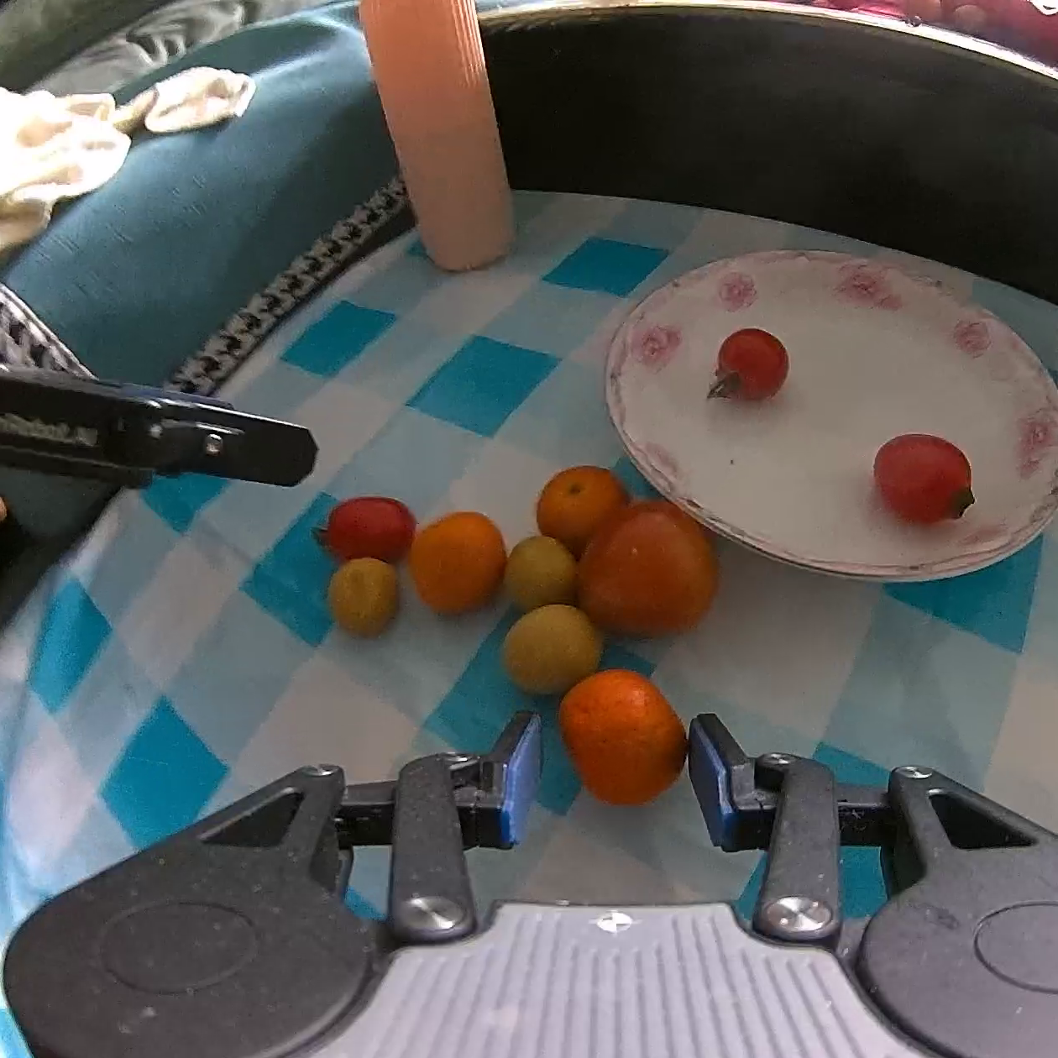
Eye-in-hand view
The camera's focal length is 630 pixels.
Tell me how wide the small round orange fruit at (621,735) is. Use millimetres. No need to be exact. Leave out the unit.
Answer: 26
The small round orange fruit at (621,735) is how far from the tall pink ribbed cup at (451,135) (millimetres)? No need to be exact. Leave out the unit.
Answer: 308
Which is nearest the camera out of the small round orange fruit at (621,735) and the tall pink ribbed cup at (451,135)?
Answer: small round orange fruit
